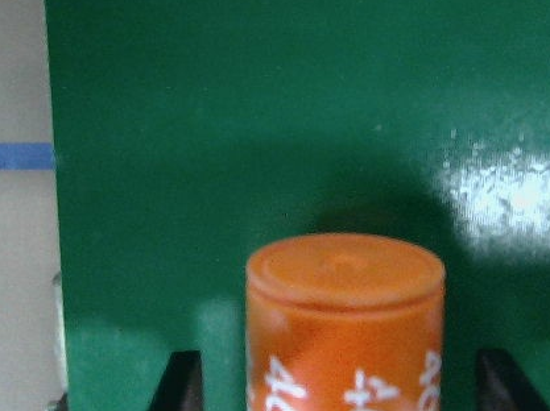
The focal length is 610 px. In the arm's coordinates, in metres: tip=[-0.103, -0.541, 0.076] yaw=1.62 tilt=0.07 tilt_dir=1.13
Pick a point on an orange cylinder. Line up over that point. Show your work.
Orange cylinder: pixel (343, 307)
Where the gripper would land: (343, 371)
Gap right in the image ≈ -0.004 m
Gap up in the image ≈ 0.030 m
Image right, in the arm's axes = (cos(yaw), sin(yaw)) = (cos(1.62), sin(1.62)) = (-0.049, 0.999)
Image up, in the arm's axes = (-sin(yaw), cos(yaw)) = (-0.999, -0.049)
Move = gap right * image right + gap up * image up = -0.004 * (-0.049, 0.999) + 0.030 * (-0.999, -0.049) = (-0.030, -0.005) m
New position = tip + move = (-0.103, -0.541) + (-0.030, -0.005) = (-0.133, -0.546) m
Length of the move = sqrt((-0.030)^2 + (-0.005)^2) = 0.030 m
Lined up already (within 0.02 m)? 0.030 >= 0.02, so no
